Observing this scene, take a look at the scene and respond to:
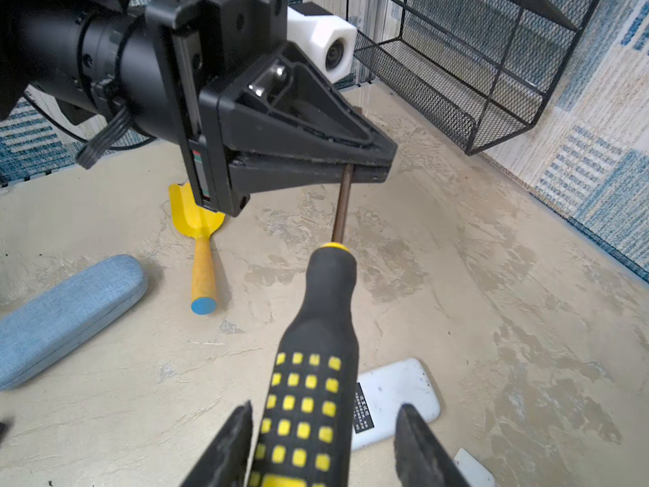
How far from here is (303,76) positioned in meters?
0.166

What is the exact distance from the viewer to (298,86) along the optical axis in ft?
0.562

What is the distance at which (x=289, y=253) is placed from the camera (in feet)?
1.344

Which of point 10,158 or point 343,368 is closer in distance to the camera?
point 343,368

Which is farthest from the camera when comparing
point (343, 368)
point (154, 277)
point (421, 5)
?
point (421, 5)

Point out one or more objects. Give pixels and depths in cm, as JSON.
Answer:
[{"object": "black-and-yellow screwdriver", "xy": [314, 339], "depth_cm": 9.2}]

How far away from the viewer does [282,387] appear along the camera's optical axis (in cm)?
8.6

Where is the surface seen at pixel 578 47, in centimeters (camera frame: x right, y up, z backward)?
(32.4, 23.3, -40.9)

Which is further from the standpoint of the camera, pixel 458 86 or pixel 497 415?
pixel 458 86

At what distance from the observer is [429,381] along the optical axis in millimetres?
304

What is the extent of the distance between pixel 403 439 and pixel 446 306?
311 millimetres

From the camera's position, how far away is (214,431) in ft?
0.945

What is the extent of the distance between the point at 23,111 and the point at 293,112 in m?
0.565

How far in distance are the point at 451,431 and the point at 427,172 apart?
0.352 m

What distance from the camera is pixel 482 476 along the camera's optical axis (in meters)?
0.268

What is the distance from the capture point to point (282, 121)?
14.4cm

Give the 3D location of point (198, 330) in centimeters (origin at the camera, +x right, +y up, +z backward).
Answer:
(-13.5, -8.7, -34.4)

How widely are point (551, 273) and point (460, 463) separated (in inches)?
10.01
